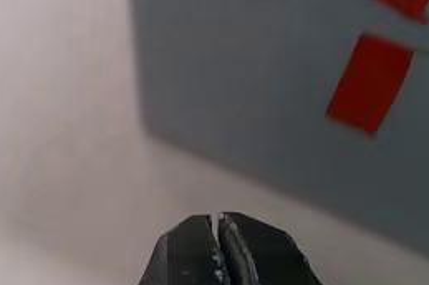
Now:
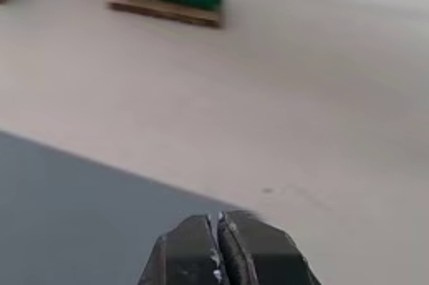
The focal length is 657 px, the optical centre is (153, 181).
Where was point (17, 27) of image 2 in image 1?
out of view
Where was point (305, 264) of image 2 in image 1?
on the gripper
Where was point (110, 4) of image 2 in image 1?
out of view
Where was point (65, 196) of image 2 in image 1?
out of view
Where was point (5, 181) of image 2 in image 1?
out of view
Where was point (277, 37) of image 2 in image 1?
out of view
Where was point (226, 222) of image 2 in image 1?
on the gripper
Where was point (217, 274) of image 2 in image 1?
on the gripper
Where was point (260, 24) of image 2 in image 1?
out of view
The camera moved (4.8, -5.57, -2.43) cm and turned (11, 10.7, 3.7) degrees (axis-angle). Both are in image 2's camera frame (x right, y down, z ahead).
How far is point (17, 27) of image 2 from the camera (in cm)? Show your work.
In image 1: out of view, so can't triangulate
Estimated depth: about 27.2 cm
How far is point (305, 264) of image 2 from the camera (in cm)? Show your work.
In image 1: it moves with the camera, so can't triangulate
Estimated depth: about 7.5 cm
